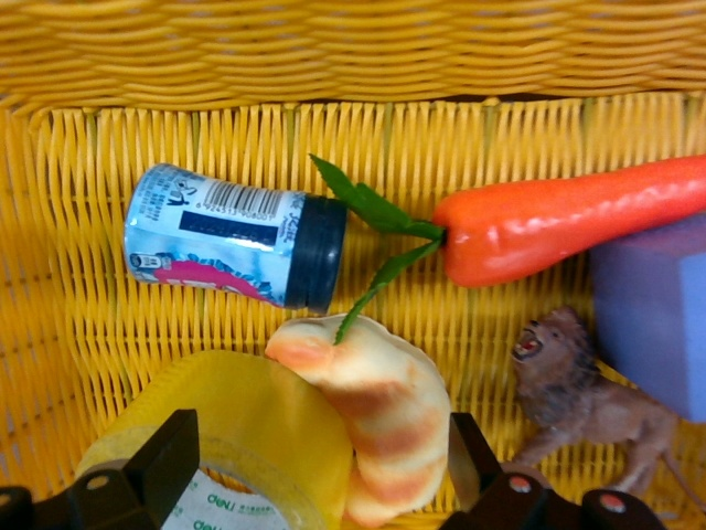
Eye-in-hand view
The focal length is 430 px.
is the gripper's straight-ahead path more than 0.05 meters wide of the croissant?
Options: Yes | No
No
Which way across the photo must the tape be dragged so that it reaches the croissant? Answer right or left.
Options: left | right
right
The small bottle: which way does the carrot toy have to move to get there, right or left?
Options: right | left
left
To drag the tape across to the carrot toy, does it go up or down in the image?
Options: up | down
up
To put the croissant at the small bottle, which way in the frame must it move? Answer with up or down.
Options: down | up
up
